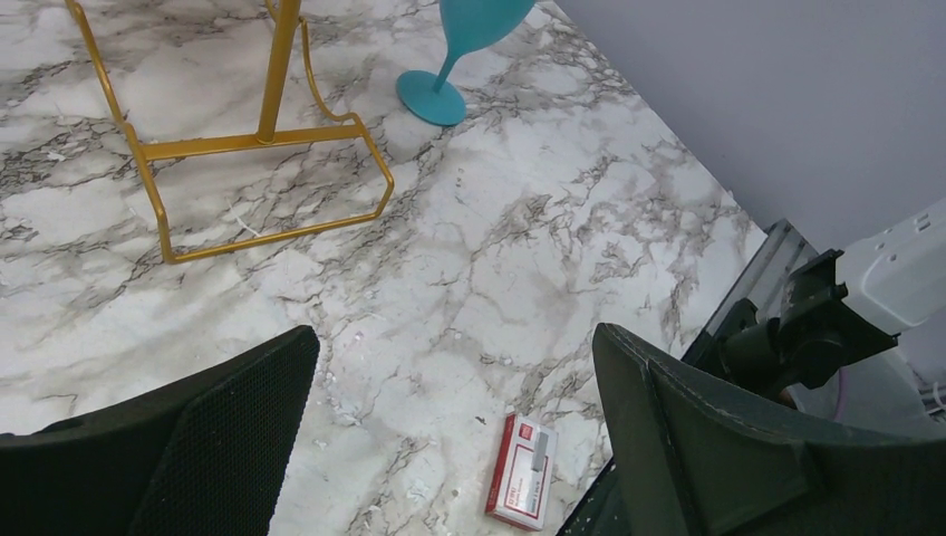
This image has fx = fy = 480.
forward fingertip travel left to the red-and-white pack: 0.7 cm
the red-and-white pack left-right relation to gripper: right
